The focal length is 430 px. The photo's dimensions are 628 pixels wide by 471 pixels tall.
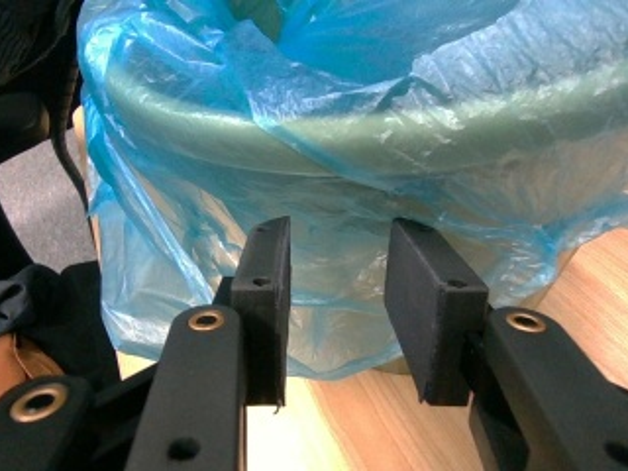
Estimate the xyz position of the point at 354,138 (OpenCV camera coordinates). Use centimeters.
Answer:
(0.9, -2.2, 9.6)

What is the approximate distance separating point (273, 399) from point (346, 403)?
0.179 metres

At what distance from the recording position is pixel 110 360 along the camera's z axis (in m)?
0.317

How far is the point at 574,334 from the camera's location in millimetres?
243

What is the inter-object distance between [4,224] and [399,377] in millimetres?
457

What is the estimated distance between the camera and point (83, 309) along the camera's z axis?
0.351 meters

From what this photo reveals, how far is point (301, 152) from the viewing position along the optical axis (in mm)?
98

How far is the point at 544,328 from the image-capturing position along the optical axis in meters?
0.069

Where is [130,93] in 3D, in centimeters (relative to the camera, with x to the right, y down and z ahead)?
(-4.0, -3.1, 9.0)

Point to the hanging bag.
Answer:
(175, 226)

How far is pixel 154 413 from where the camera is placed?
0.163ft

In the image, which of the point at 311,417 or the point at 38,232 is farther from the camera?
the point at 38,232

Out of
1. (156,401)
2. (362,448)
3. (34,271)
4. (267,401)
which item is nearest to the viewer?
(156,401)

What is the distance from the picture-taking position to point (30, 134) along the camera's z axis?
14.72 inches

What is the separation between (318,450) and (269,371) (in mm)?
180

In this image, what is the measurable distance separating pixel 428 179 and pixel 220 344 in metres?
0.066

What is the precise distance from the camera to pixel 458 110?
0.096 metres

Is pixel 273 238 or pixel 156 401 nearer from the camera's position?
pixel 156 401
